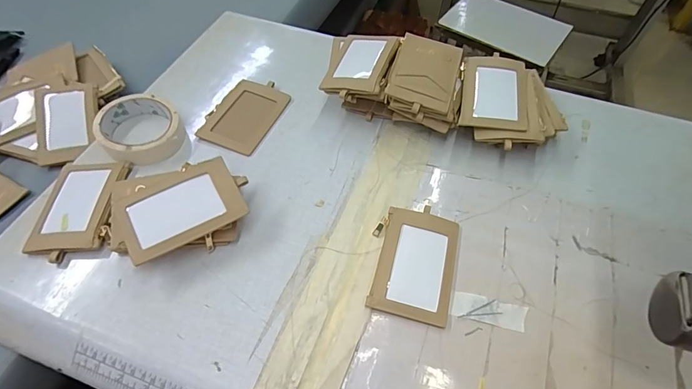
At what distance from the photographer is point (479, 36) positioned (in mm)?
1043

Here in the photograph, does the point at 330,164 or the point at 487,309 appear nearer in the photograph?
the point at 487,309

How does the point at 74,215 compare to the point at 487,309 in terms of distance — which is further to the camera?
the point at 74,215

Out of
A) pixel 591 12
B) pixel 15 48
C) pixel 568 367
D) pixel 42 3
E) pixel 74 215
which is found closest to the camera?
pixel 568 367

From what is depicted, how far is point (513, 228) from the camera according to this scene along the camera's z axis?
399mm

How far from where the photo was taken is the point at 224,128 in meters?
0.477

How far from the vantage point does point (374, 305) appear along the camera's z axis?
354 millimetres

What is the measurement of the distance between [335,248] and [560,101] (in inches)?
14.66

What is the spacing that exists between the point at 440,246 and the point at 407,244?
33mm

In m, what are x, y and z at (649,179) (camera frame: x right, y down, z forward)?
(0.342, -0.017, 0.432)

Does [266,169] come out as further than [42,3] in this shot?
No

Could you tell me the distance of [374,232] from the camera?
400 mm

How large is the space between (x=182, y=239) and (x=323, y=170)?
0.170m

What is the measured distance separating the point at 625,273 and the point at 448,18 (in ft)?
2.947

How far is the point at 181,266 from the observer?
0.379 meters

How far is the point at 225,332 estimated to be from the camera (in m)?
0.344

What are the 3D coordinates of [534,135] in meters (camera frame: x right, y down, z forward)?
(0.207, -0.064, 0.422)

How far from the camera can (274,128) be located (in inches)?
19.11

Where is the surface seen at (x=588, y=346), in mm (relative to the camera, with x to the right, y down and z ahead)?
(213, 134, 336)

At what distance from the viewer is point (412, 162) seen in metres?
0.455

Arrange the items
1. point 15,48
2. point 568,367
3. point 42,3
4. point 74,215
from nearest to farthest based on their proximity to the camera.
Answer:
point 568,367
point 74,215
point 15,48
point 42,3

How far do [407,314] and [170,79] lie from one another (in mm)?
435

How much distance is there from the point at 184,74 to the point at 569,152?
51.0 centimetres
